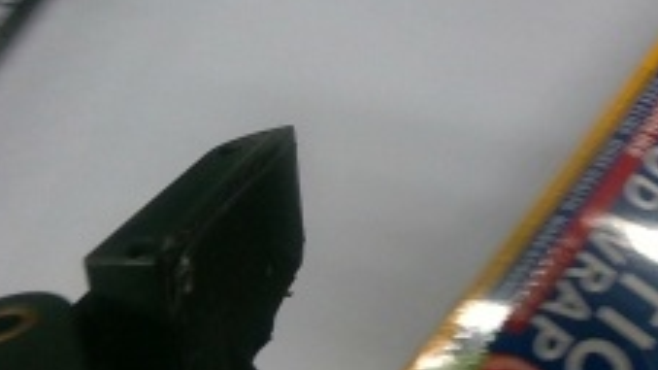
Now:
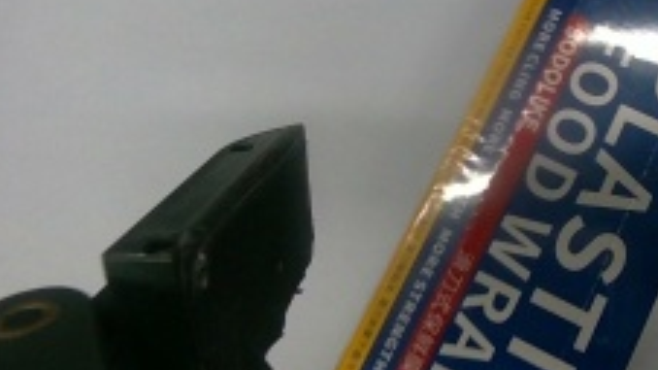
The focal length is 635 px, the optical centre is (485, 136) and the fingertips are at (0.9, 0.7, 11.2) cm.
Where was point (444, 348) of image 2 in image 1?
[545, 304]
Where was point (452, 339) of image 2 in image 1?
[553, 298]
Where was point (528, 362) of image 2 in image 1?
[614, 327]
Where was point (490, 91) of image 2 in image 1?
[602, 125]
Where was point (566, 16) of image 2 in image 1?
out of view
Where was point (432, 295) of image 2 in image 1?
[541, 262]
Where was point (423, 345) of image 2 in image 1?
[530, 298]
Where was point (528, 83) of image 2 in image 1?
[635, 124]
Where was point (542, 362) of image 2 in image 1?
[627, 329]
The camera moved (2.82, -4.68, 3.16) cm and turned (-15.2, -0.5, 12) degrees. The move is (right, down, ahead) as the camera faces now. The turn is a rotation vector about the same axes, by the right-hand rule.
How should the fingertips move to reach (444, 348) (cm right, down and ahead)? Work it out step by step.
In image 1: (545, 304)
Lens distortion: small
Corrected for the turn = (545, 304) rotated by (15.2, 0.5, -12) degrees = (564, 117)
Disparity in y = 117 - 348 = -231 px
Pixels from centre = 117 - 136 = -19 px
Depth = (focal length * move down - pixels from centre * move ahead) / disparity = (635 * (-4.68) - (-19) * 3.16) / (-231) = (-2971.8 - (-60.04)) / (-231) = -2911.76 / (-231) = 12.6 cm
Right of the camera = (x - centre x) * depth / focal length = (444 - 485) * 12.6 / 635 = -0.8 cm
Down from the camera = (y - centre y) * depth / focal length = (348 - 136) * 12.6 / 635 = 4.2 cm
Offset = (right, down, depth) - fingertips = (-0.8, 4.2, 12.6) - (0.9, 0.7, 11.2) = (-1.7, 3.5, 1.4) cm
Between the fingers? no
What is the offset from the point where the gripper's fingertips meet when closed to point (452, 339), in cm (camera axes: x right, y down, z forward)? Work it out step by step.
In image 1: (553, 298)
Lens distortion: small
Corrected for the turn = (553, 298) rotated by (15.2, 0.5, -12) degrees = (571, 110)
Disparity in y = 110 - 339 = -229 px
Pixels from centre = 110 - 136 = -26 px
Depth = (focal length * move down - pixels from centre * move ahead) / disparity = (635 * (-4.68) - (-26) * 3.16) / (-229) = (-2971.8 - (-82.16)) / (-229) = -2889.64 / (-229) = 12.6 cm
Right of the camera = (x - centre x) * depth / focal length = (452 - 485) * 12.6 / 635 = -0.7 cm
Down from the camera = (y - centre y) * depth / focal length = (339 - 136) * 12.6 / 635 = 4.0 cm
Offset = (right, down, depth) - fingertips = (-0.7, 4.0, 12.6) - (0.9, 0.7, 11.2) = (-1.6, 3.3, 1.4) cm
Between the fingers? no
